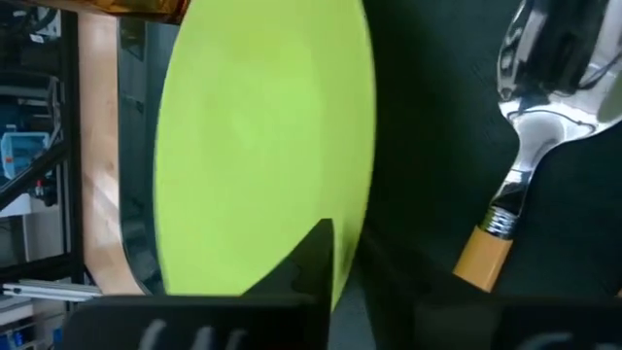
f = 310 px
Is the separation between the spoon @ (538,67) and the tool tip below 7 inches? Yep
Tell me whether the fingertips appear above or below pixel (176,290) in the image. Above
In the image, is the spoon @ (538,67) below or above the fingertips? Above
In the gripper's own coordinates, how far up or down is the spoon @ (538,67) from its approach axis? Up: 2.1 inches
